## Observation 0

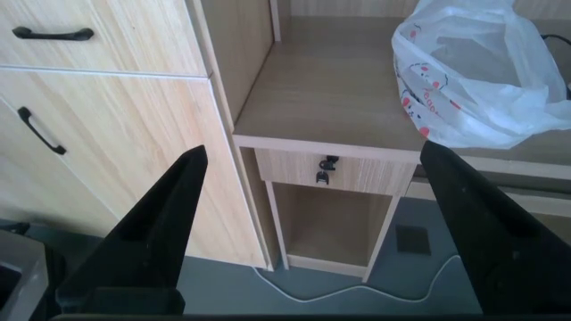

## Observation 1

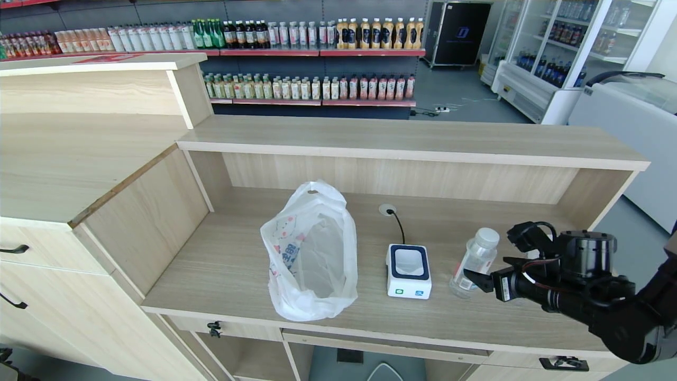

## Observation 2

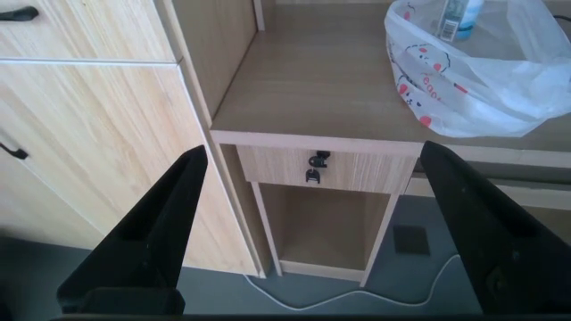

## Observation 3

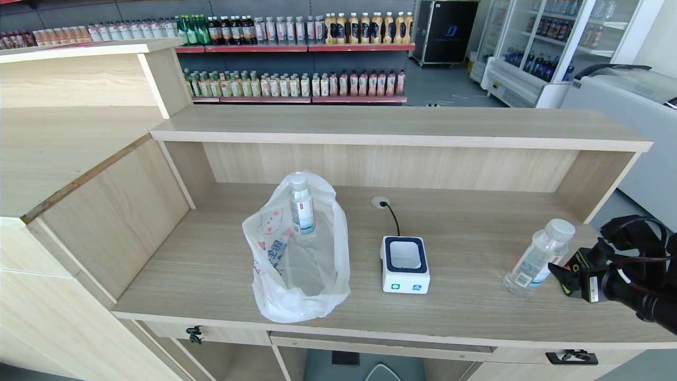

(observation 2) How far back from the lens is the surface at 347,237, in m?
~0.924 m
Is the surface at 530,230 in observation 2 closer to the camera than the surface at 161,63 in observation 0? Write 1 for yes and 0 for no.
1
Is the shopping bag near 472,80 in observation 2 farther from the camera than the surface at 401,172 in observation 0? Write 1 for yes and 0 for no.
0
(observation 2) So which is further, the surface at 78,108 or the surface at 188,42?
the surface at 78,108
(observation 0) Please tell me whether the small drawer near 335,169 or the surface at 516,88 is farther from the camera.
the small drawer near 335,169
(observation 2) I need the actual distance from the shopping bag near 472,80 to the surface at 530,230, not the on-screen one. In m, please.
~0.339 m
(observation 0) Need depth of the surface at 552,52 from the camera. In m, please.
~0.616 m
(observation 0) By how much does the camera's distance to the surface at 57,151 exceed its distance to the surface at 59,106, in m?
~0.088 m
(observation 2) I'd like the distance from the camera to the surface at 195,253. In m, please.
~0.820 m
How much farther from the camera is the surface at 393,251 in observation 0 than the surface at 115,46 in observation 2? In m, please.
0.698 m
